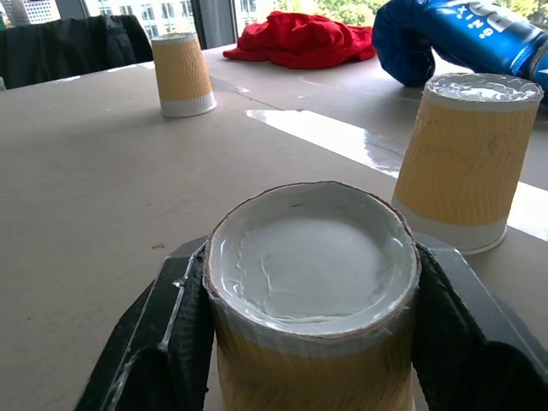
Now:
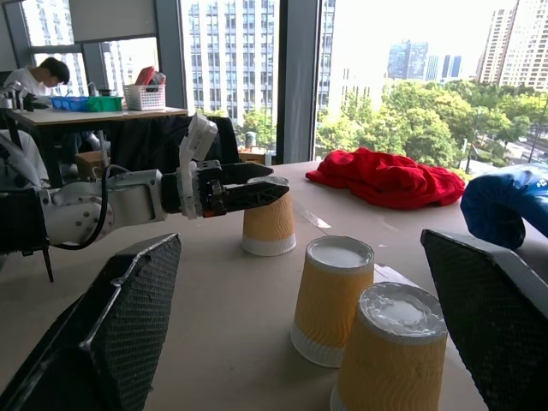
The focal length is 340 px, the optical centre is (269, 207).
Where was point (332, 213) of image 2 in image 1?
[252, 80]
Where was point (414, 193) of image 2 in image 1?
[332, 47]
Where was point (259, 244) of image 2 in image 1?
[175, 104]
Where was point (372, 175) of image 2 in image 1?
[288, 38]
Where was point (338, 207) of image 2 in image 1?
[258, 75]
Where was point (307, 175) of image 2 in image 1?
[225, 53]
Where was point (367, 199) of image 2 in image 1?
[287, 65]
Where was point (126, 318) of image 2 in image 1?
on the gripper
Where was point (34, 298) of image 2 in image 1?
out of view
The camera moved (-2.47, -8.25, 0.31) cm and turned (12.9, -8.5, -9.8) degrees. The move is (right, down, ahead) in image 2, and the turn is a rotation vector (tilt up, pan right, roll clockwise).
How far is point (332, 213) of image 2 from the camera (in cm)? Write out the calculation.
In image 1: (252, 80)
Lens distortion: small
Corrected for the turn = (252, 80) rotated by (-12.9, 8.5, 9.8) degrees = (317, 164)
Parallax in y = 164 - 213 = -49 px
Pixels from centre = 164 - 207 = -43 px
Depth = (focal length · move down - pixels from centre · move ahead) / parallax = (340 · (-8.25) - (-43) · 0.31) / (-49) = (-2805 - (-13.33)) / (-49) = -2791.67 / (-49) = 57.0 cm
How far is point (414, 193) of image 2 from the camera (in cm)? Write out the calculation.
In image 1: (332, 47)
Lens distortion: small
Corrected for the turn = (332, 47) rotated by (-12.9, 8.5, 9.8) degrees = (399, 144)
Parallax in y = 144 - 193 = -49 px
Pixels from centre = 144 - 207 = -63 px
Depth = (focal length · move down - pixels from centre · move ahead) / parallax = (340 · (-8.25) - (-63) · 0.31) / (-49) = (-2805 - (-19.53)) / (-49) = -2785.47 / (-49) = 56.8 cm
